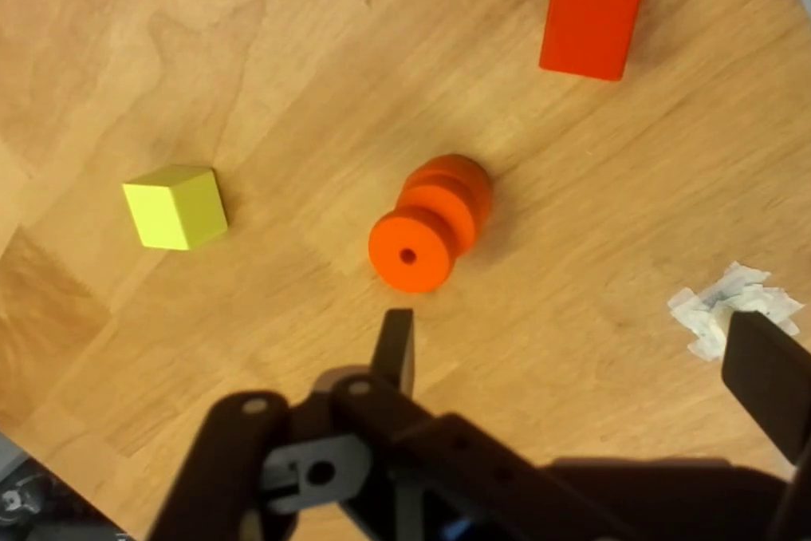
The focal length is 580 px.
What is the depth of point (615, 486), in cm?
9.1
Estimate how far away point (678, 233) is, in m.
0.25
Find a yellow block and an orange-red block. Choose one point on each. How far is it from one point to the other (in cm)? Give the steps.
Yellow block: pixel (175, 210), depth ≈ 28.1 cm
Orange-red block: pixel (592, 28), depth ≈ 18.8 cm
Gap in the image plane ≈ 18.6 cm
Depth gap = 28.1 - 18.8 = 9.3 cm
Distance = sqrt(gap in the image plane^2 + depth gap^2) = sqrt(18.6^2 + 9.3^2) = 20.8 cm
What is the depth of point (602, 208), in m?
0.25
